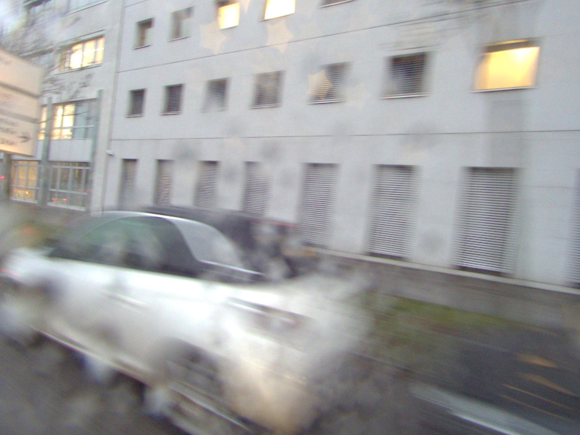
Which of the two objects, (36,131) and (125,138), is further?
(125,138)

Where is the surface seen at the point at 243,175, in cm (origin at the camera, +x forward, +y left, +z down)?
(1471, 195, -167)

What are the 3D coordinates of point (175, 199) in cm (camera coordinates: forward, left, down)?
(1652, 534, -82)

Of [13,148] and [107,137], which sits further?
[107,137]

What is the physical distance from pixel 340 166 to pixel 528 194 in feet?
18.2

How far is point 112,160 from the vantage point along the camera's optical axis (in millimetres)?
19062

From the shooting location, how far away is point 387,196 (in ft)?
39.5

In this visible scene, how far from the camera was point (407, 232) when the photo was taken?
460 inches

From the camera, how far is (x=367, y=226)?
1206 cm

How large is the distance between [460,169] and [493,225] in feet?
5.95

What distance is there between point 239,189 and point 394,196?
20.5 ft

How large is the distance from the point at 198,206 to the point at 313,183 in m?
5.71

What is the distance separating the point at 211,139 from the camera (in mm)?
15652

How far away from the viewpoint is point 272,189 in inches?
548

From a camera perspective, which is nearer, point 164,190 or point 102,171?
point 164,190

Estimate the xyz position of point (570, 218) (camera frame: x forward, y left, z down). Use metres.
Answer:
(9.51, -7.22, 0.02)

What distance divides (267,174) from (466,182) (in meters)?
7.06

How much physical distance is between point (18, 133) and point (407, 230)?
1165 centimetres

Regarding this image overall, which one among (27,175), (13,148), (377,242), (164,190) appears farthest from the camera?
(27,175)

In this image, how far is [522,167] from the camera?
10098 millimetres

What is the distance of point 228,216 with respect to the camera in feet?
48.9

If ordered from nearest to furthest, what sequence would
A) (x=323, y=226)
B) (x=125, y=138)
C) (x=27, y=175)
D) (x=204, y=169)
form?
(x=323, y=226) < (x=204, y=169) < (x=125, y=138) < (x=27, y=175)

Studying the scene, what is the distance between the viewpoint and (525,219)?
32.8 ft
